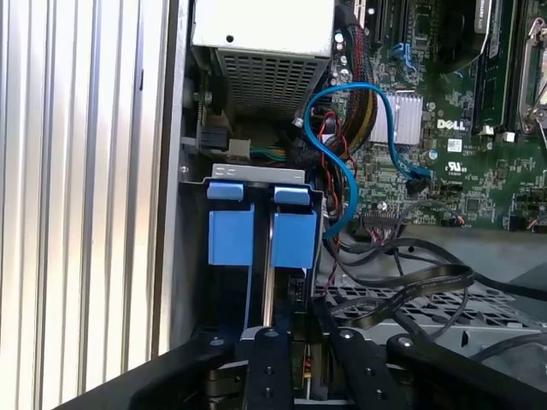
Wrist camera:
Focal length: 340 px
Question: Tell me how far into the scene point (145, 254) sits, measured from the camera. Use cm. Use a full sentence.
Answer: The camera sees point (145, 254) at a depth of 31.0 centimetres.

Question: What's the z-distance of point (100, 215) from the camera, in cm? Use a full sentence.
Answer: From the lens, point (100, 215) is about 30.5 centimetres away.

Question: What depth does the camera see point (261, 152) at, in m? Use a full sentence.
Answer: Point (261, 152) lies at roughly 0.226 metres from the camera.

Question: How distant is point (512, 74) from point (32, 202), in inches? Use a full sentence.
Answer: As the crow flies, point (32, 202) to point (512, 74) is 17.1 inches.

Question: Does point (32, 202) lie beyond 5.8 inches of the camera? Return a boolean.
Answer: true

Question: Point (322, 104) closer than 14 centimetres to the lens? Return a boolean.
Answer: false

